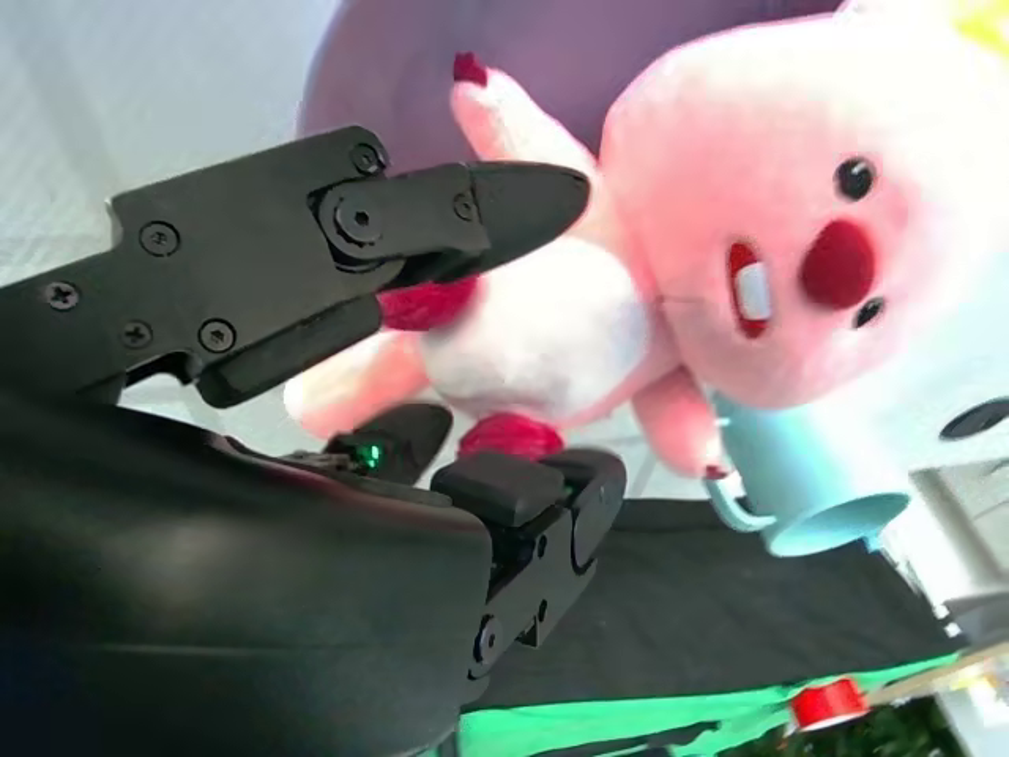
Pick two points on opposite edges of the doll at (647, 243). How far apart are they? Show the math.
Physical size ≈ 12.4 cm
Opposite edges: (627, 86), (677, 470)
Size in the image = √((677 - 627)² + (470 - 86)²) = 387 px
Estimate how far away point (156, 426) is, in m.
0.062
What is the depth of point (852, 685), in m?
0.859
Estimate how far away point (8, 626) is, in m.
0.050
